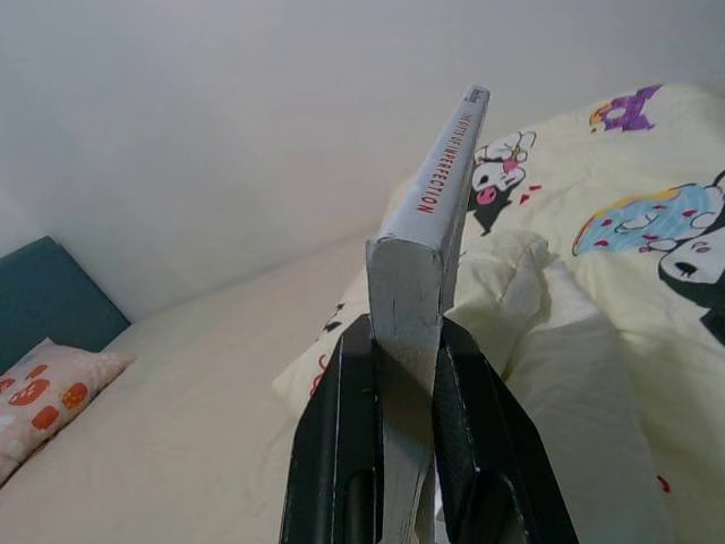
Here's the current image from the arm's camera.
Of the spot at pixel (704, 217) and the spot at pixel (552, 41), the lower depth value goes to the spot at pixel (704, 217).
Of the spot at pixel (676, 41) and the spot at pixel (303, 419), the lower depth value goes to the spot at pixel (303, 419).
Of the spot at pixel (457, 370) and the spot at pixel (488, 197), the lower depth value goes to the spot at pixel (457, 370).
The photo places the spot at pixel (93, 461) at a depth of 83 centimetres.
